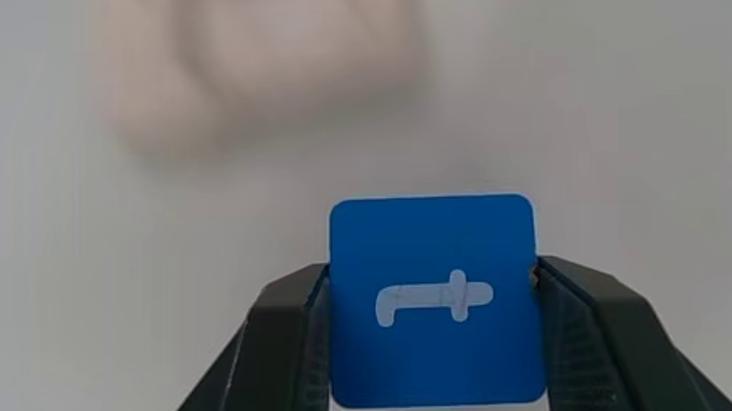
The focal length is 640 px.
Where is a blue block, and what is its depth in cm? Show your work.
Pixel: (434, 310)
Edges: (431, 199), (439, 405)
Apparent size = √((439 − 431)² + (405 − 199)²) = 206 px
Physical size ≈ 3.1 cm
Distance = focal length × physical size / apparent size = 640 × 3.1 / 206 = 9.6 cm
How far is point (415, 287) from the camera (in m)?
0.10
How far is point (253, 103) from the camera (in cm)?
14.0
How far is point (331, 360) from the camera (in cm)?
9.4
